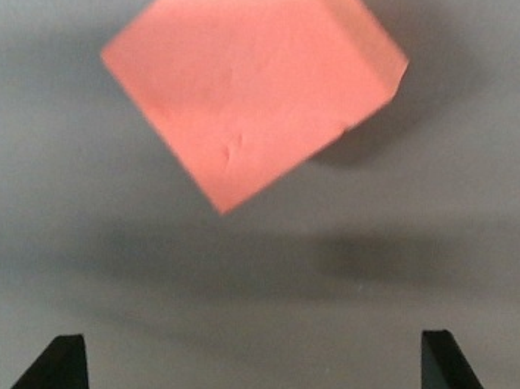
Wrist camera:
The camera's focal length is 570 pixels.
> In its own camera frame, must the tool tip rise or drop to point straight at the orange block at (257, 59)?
Up
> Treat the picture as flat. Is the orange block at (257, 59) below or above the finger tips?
Above
